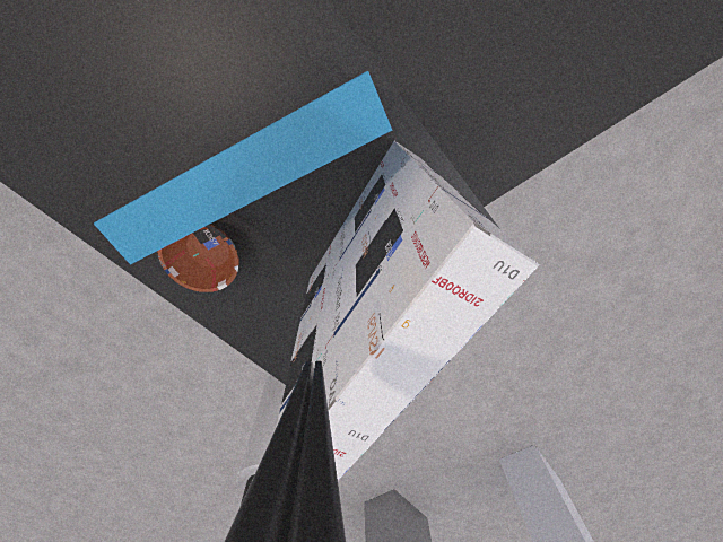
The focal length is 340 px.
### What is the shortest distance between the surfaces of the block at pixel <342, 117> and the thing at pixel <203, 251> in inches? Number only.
0.6

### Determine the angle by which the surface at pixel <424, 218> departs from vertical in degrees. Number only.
0

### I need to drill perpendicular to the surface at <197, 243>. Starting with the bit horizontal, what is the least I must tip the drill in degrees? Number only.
90

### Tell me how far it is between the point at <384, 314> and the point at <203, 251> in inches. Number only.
11.6

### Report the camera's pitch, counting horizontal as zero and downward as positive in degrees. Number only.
63

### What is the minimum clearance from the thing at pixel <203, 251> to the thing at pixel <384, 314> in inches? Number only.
3.0

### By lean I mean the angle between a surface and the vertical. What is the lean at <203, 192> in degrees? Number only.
90

